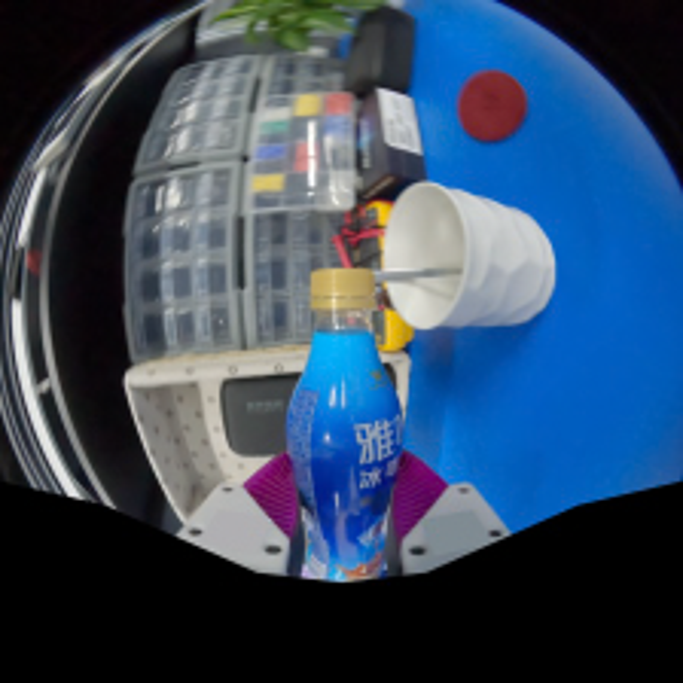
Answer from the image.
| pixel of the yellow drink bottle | Can't see any yellow drink bottle |
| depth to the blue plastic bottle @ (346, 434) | 91 millimeters |
